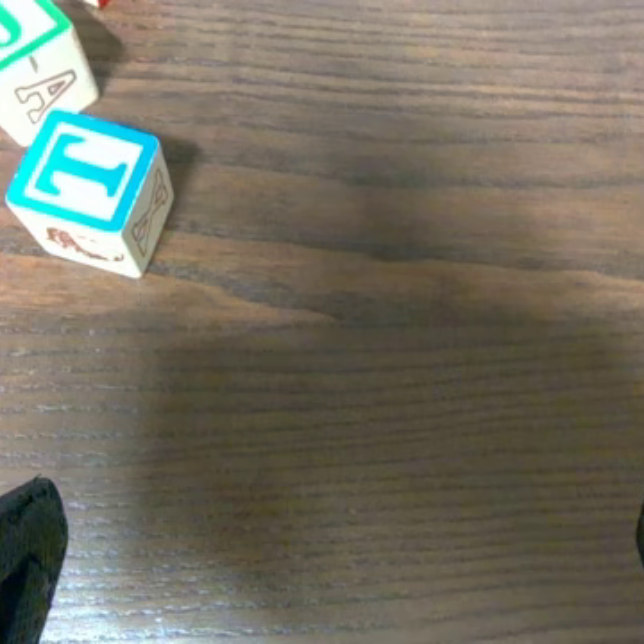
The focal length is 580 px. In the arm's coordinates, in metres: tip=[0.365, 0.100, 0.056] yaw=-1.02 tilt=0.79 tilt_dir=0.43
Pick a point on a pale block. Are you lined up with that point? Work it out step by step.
Pale block: at (90, 188)
Spot straight below the gripper: (311, 532)
Error right in the picture ~ -0.062 m
Error up in the picture ~ 0.083 m
Picture right, in the arm's axes = (cos(yaw), sin(yaw)) = (cos(-1.02), sin(-1.02)) = (0.523, -0.852)
Picture up, in the arm's axes = (-sin(yaw), cos(yaw)) = (0.852, 0.523)
Move = error right * picture right + error up * picture up = -0.062 * (0.523, -0.852) + 0.083 * (0.852, 0.523) = (0.038, 0.096) m
Target = tip + move = (0.365, 0.100) + (0.038, 0.096) = (0.403, 0.196) m
Length of the move = sqrt(0.038**2 + 0.096**2) = 0.103 m
Lined up (within 0.02 m)? 0.103 >= 0.02, so no
